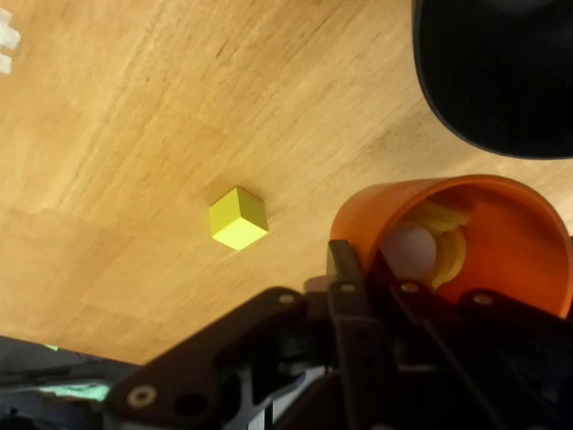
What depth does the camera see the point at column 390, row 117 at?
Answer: I'd estimate 285 mm.
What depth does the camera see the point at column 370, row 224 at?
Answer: I'd estimate 161 mm.
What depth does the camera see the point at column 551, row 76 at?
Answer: I'd estimate 241 mm.
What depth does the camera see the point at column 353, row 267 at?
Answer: I'd estimate 144 mm.
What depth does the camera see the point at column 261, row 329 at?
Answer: I'd estimate 106 mm.
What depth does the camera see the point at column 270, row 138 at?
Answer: I'd estimate 297 mm.
